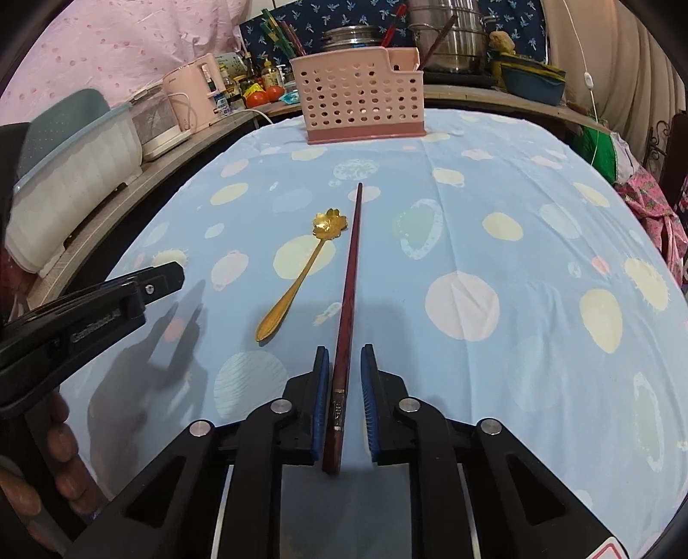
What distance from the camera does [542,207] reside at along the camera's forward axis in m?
0.189

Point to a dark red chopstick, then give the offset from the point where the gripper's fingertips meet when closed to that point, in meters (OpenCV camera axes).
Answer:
[349, 275], offset (0.001, -0.045, 0.041)

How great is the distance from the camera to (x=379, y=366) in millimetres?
129

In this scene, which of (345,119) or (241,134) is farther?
(241,134)

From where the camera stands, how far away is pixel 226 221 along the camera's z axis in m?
0.250

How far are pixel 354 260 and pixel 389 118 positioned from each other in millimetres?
282

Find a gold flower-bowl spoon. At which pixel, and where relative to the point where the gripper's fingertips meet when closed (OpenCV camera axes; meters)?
(330,225), offset (-0.013, -0.085, 0.070)

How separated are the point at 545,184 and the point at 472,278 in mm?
183

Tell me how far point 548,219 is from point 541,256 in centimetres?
5.6

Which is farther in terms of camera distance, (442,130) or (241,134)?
(241,134)

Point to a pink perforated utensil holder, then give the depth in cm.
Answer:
(361, 100), 31.4 cm

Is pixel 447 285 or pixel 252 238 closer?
pixel 447 285

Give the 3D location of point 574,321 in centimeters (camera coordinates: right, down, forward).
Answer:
(14.1, 2.0, 11.8)

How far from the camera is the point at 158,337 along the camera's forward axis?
0.541 ft

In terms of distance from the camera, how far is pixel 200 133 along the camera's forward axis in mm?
568

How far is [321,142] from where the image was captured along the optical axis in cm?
36.4

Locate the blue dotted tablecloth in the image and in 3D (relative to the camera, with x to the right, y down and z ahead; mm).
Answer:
[494, 240], at (109, -35, 172)

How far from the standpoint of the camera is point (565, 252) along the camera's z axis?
0.152 metres

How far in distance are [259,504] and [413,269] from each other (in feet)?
0.499

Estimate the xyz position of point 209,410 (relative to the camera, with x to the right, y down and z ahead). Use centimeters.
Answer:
(-7.7, 6.8, 12.4)

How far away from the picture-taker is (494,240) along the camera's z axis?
0.172 metres
